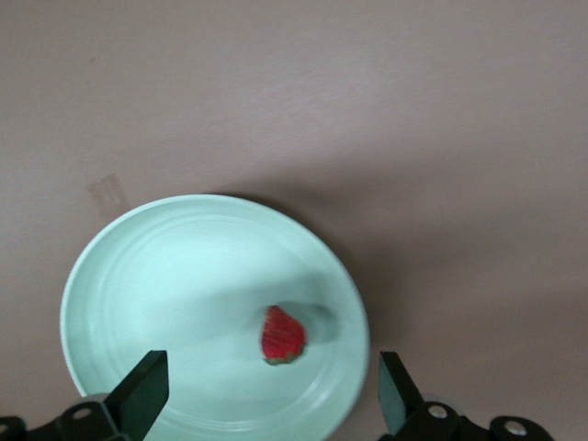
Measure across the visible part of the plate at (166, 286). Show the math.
True size ≈ 19.3 cm
Edges: (60, 317), (366, 317)
Apparent size = 366 - 60 = 306 px
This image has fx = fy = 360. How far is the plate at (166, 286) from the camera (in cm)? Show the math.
Distance from the camera = focal length × true size / apparent size = 360 × 19.3 / 306 = 22.7 cm
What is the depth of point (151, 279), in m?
0.240
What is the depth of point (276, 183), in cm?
23.1
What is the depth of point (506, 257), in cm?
23.4
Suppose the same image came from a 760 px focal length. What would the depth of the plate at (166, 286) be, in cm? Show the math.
Distance from the camera = focal length × true size / apparent size = 760 × 19.3 / 306 = 47.9 cm
